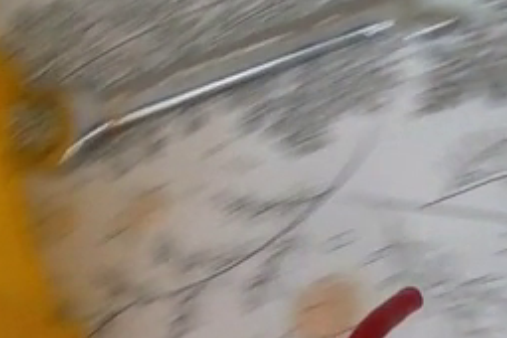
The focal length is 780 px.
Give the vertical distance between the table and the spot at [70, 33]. 0.000 m.
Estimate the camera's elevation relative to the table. 0.218 m.
